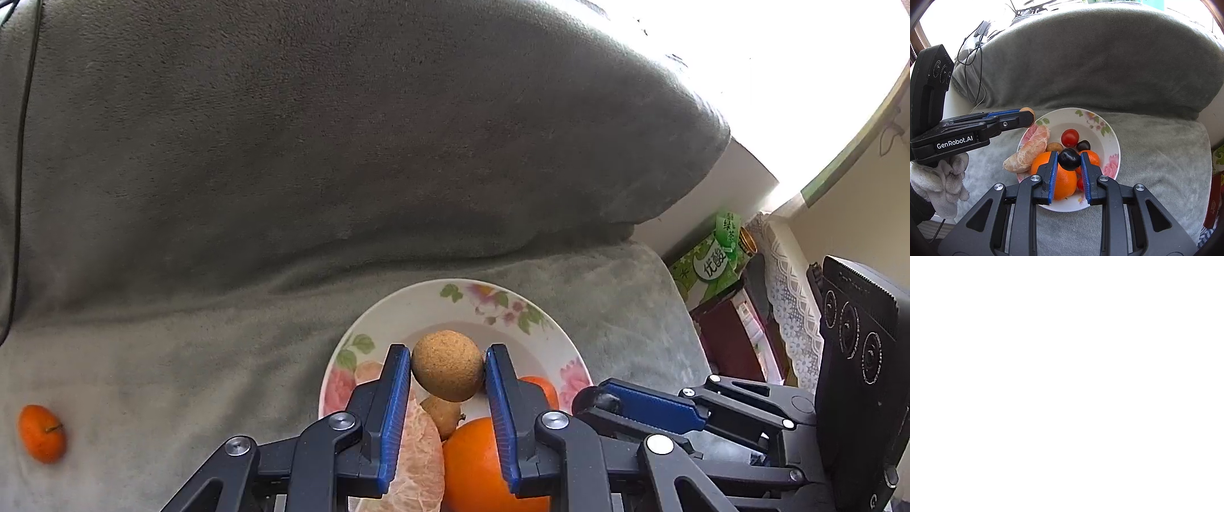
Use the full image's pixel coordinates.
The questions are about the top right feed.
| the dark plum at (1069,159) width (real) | 0.8 in |
